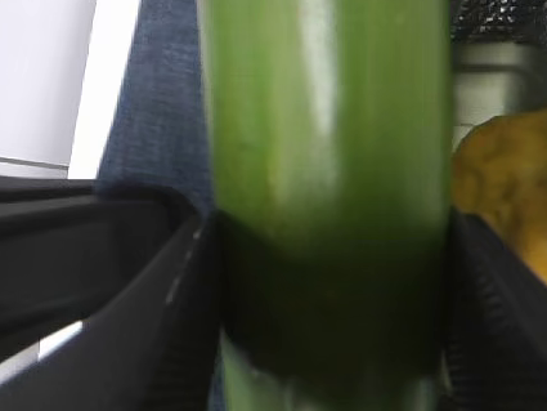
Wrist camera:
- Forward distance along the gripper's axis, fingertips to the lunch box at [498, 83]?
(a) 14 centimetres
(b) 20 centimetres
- a
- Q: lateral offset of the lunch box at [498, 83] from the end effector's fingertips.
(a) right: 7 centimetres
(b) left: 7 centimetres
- a
